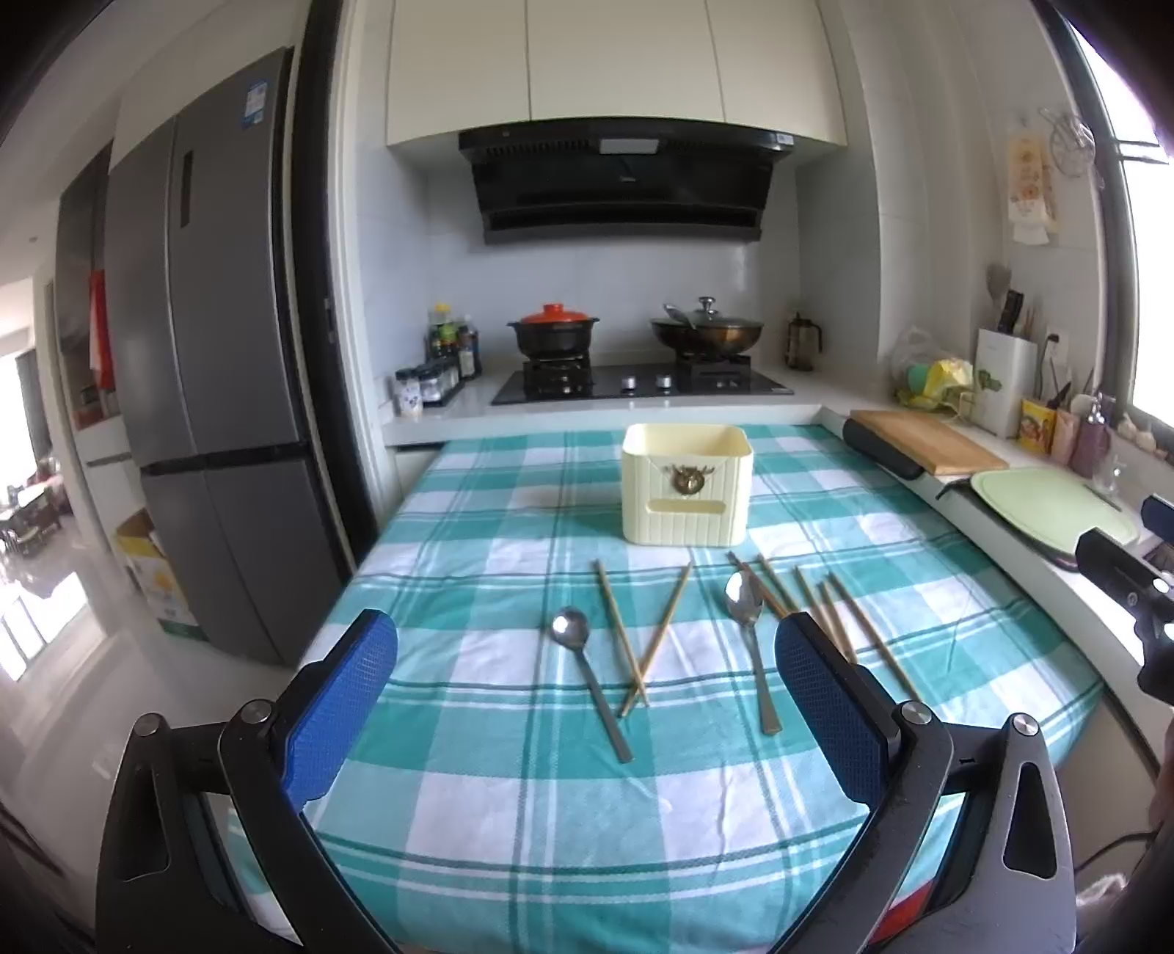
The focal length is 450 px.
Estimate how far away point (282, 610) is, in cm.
112.7
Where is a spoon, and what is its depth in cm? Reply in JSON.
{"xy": [569, 627], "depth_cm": 42.4}
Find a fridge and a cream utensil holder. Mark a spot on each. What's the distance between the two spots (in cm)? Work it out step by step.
Fridge: at (213, 398), depth ≈ 86.6 cm
Cream utensil holder: at (687, 475), depth ≈ 52.8 cm
Gap across the image ≈ 109.6 cm
Depth gap = 86.6 − 52.8 = 33.8 cm
Total distance = √(gap across the image² + depth gap²) = √(109.6² + 33.8²) = 114.7 cm
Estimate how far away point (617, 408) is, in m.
0.975
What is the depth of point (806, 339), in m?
1.311
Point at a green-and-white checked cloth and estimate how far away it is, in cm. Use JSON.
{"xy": [483, 816], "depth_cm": 25.3}
